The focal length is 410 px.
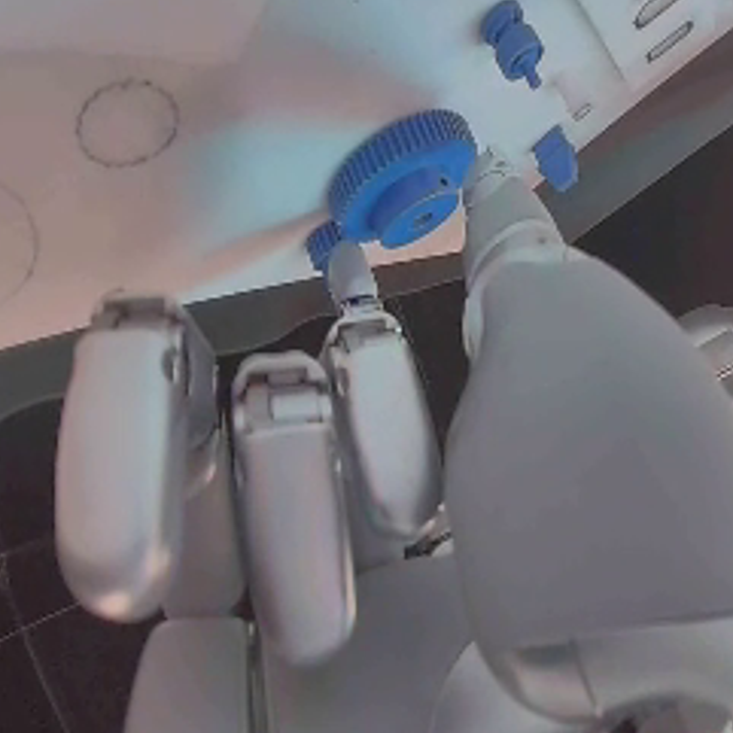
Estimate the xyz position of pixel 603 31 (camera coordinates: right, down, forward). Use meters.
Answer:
(0.083, -0.100, 0.112)

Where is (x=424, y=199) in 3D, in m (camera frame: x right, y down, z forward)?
(0.021, -0.050, 0.148)

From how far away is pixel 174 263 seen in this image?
0.489ft

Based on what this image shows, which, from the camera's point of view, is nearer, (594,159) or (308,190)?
(308,190)

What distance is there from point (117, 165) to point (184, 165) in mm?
20

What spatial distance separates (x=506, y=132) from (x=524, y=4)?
0.256ft

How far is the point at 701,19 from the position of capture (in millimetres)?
121

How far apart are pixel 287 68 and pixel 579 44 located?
4.66 inches

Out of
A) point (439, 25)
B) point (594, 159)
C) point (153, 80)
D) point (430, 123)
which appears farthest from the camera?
point (594, 159)

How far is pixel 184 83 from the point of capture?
84 mm

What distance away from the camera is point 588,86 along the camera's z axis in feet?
0.534

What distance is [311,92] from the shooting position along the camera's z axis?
0.350 ft

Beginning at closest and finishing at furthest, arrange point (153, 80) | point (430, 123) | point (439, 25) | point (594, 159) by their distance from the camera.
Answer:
point (153, 80) < point (439, 25) < point (430, 123) < point (594, 159)

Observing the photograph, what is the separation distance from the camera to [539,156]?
0.199m

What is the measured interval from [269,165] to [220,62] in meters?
0.044

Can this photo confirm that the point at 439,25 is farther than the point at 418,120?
No

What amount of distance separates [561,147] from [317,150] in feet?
0.453

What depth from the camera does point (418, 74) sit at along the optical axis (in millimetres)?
116

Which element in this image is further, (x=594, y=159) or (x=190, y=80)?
(x=594, y=159)

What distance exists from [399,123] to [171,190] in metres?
0.079

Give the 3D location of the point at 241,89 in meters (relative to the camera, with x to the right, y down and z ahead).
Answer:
(-0.034, -0.054, 0.094)

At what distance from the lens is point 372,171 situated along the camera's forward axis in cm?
13.7

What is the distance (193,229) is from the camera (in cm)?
13.7
